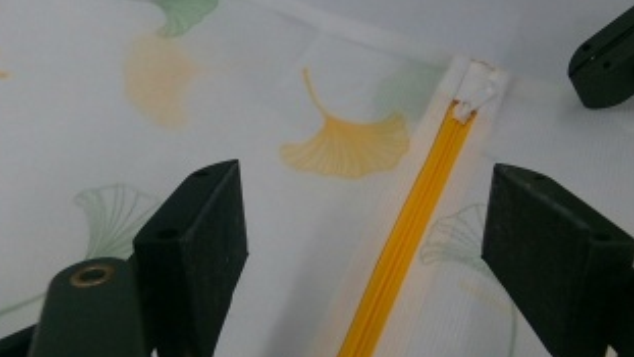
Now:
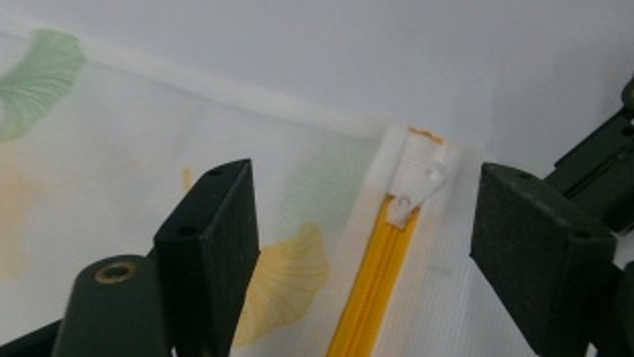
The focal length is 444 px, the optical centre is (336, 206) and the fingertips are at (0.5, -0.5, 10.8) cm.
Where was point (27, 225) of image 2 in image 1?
[187, 93]
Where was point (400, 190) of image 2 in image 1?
[463, 97]
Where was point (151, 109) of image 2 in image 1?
[276, 28]
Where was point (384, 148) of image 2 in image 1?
[451, 70]
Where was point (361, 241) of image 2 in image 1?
[432, 132]
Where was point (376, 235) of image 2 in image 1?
[444, 126]
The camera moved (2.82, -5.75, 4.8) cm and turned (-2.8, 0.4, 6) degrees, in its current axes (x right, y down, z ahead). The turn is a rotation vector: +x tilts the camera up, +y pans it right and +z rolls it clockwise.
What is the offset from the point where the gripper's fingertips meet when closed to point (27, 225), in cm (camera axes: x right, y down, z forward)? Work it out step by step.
In image 1: (187, 93)
Lens distortion: small
With the camera's turn undone = (187, 93) rotated by (2.8, -0.4, -6) degrees = (169, 86)
Parallax in x = 169 - 27 = 142 px
Pixels from centre = 169 - 336 = -167 px
Depth = (focal length × move right - pixels from centre × move ahead) / parallax = (444 × 2.82 - (-167) × 4.8) / 142 = (1252.08 - (-801.6)) / 142 = 2053.68 / 142 = 14.5 cm
Right of the camera = (x - centre x) × depth / focal length = (27 - 336) × 14.5 / 444 = -10.1 cm
Down from the camera = (y - centre y) × depth / focal length = (225 - 206) × 14.5 / 444 = 0.6 cm
From the fingertips = (right, down, depth) - fingertips = (-10.1, 0.6, 14.5) - (0.5, -0.5, 10.8) = (-10.6, 1.1, 3.7) cm
Would closing now pinch that exact spot? no
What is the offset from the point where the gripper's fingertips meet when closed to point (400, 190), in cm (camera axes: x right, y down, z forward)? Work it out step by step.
In image 1: (463, 97)
Lens distortion: small
With the camera's turn undone = (463, 97) rotated by (2.8, -0.4, -6) degrees = (448, 61)
Parallax in y = 61 - 190 = -129 px
Pixels from centre = 61 - 206 = -145 px
Depth = (focal length × move down - pixels from centre × move ahead) / parallax = (444 × (-5.75) - (-145) × 4.8) / (-129) = (-2553 - (-696)) / (-129) = -1857 / (-129) = 14.4 cm
Right of the camera = (x - centre x) × depth / focal length = (400 - 336) × 14.4 / 444 = 2.1 cm
Down from the camera = (y - centre y) × depth / focal length = (190 - 206) × 14.4 / 444 = -0.5 cm
From the fingertips = (right, down, depth) - fingertips = (2.1, -0.5, 14.4) - (0.5, -0.5, 10.8) = (1.6, 0.0, 3.6) cm
Would closing now pinch that exact spot? no
